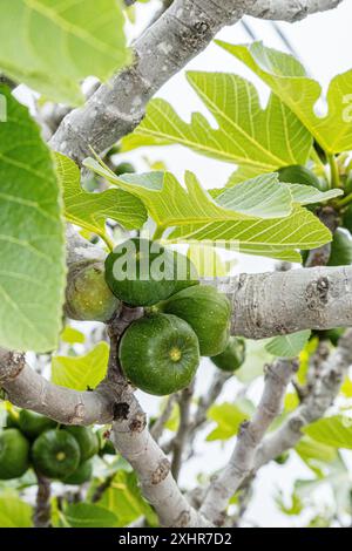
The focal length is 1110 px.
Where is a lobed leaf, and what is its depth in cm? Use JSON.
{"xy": [232, 130], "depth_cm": 79.7}
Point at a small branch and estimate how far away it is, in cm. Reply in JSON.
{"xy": [144, 443], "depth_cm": 67.8}
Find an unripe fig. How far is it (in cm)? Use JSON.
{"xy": [160, 354], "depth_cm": 59.6}
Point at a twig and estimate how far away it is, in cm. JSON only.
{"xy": [182, 429], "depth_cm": 99.7}
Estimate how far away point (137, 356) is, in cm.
60.2
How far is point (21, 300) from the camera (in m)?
0.412
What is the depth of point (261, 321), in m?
0.623
